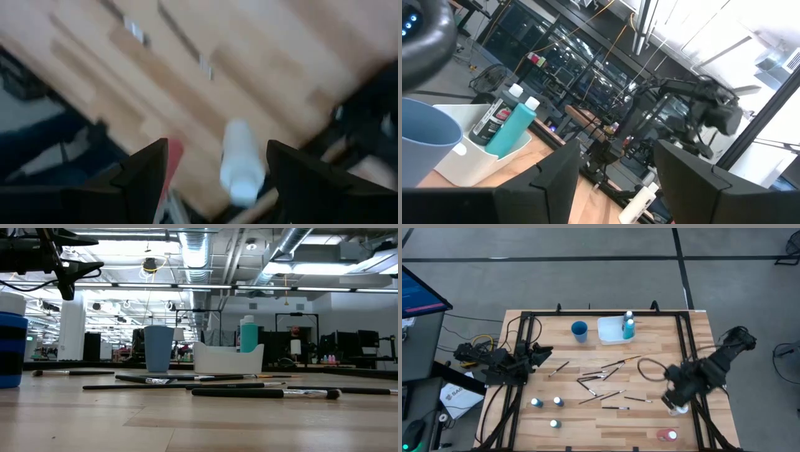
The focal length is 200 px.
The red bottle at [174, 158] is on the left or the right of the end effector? left
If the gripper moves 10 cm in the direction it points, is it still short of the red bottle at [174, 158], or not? yes
